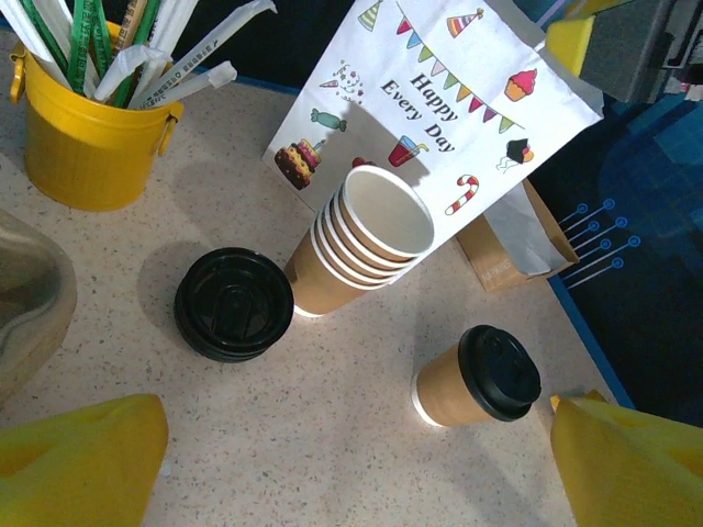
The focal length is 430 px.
(1) Ignoring left-right and up-down, how far ahead of the fingers along the approach axis is the loose lid @ (235, 304)? Reply in plain English.
Solution: Around 230 mm forward.
(2) The loose lid @ (235, 304): left or right of the hand? Reply in plain English.
Solution: Left for the loose lid @ (235, 304).
